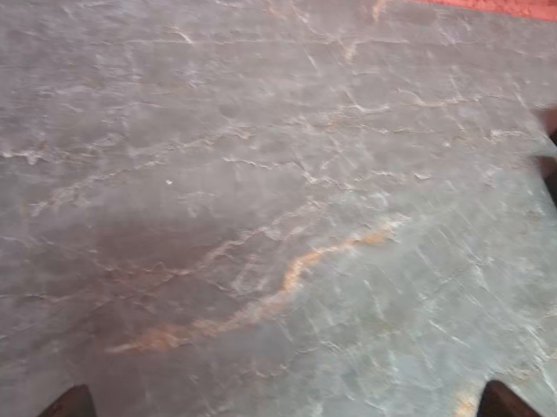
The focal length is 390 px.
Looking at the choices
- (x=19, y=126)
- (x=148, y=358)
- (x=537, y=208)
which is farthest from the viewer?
(x=537, y=208)

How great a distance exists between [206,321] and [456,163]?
217 mm

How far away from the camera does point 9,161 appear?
225mm

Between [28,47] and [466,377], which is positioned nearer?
[466,377]

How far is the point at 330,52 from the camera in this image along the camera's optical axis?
329 millimetres

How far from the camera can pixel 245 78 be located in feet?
0.962

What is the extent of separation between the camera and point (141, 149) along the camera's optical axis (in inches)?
9.71

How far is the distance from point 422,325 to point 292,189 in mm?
110

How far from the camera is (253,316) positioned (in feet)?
0.706

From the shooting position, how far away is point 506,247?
0.274m

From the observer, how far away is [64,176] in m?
0.228

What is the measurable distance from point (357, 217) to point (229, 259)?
89 millimetres

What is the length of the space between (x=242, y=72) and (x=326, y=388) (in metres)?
0.211

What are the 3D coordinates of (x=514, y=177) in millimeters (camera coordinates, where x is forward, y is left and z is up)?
(308, -188, 24)

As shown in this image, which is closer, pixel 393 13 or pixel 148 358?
pixel 148 358

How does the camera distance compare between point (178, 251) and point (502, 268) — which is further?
point (502, 268)

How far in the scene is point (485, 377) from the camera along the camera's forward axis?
22.7 centimetres

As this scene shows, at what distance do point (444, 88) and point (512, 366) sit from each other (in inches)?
8.44

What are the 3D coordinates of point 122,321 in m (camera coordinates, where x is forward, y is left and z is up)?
(0.200, 0.077, -0.052)

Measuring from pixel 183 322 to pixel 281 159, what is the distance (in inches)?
4.59

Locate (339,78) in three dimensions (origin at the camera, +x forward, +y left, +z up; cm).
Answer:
(31.6, -5.0, 10.1)

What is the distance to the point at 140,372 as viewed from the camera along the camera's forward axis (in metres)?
0.192

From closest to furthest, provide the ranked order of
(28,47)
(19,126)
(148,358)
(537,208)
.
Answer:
(148,358)
(19,126)
(28,47)
(537,208)
